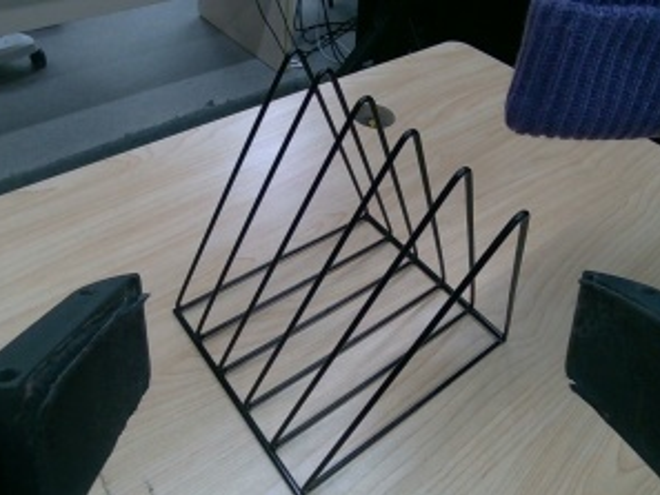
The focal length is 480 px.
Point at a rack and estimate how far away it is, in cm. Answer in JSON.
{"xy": [316, 327], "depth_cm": 35.9}
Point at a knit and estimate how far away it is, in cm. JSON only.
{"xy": [638, 67], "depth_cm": 19.9}
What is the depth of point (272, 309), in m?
0.366
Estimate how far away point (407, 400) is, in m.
0.326
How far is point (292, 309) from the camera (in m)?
0.368
